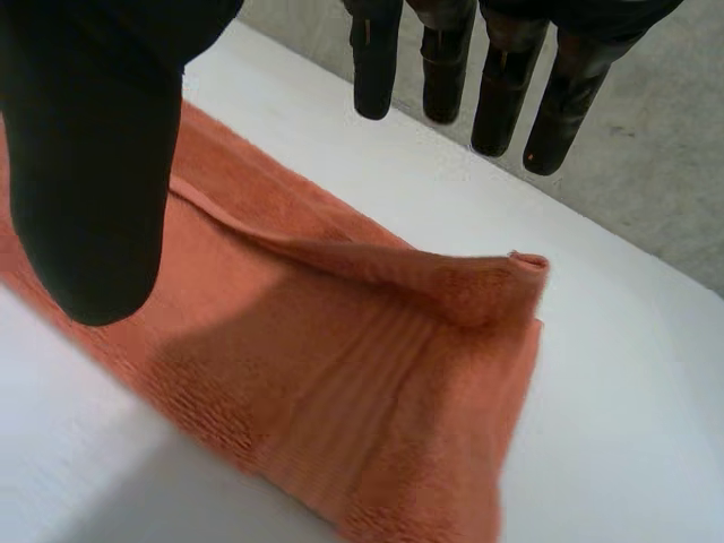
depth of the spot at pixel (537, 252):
406 mm
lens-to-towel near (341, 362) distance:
202 mm
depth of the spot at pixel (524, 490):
187 mm
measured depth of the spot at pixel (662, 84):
499 mm
